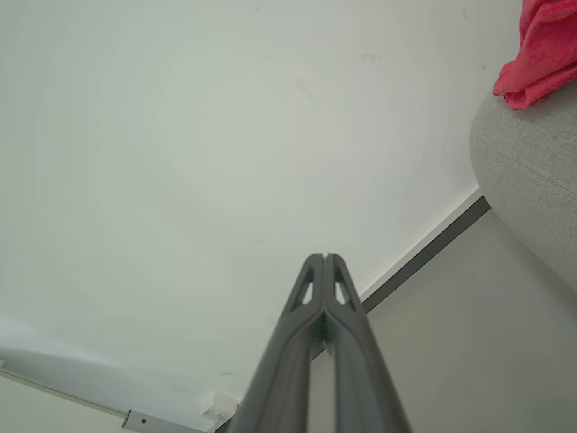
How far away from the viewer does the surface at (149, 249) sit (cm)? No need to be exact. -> 74 centimeters
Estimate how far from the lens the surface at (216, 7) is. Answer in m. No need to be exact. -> 0.52 meters
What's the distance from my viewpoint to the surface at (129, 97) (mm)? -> 593 millimeters
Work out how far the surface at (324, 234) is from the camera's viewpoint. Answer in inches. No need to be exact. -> 28 inches
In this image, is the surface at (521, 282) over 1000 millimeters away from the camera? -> no
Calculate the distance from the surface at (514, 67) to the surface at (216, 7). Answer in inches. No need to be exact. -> 18 inches
